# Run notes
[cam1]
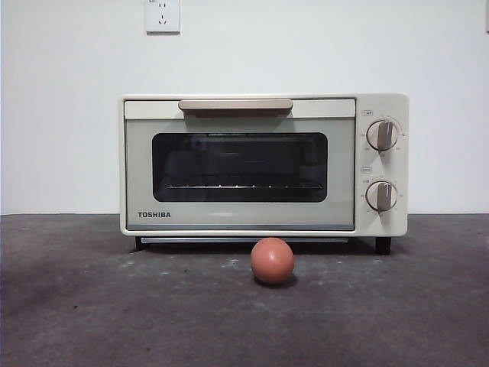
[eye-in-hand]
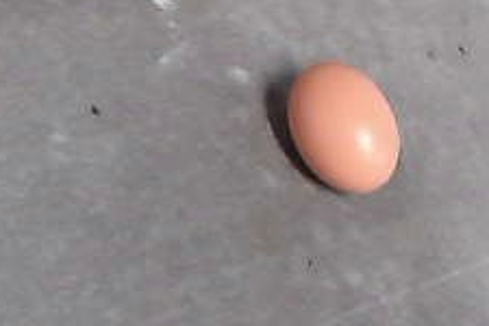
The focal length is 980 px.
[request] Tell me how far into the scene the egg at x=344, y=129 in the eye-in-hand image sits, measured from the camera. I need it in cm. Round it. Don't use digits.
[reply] forty centimetres
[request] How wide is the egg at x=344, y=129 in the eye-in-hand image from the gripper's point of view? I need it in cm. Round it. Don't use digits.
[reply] four centimetres
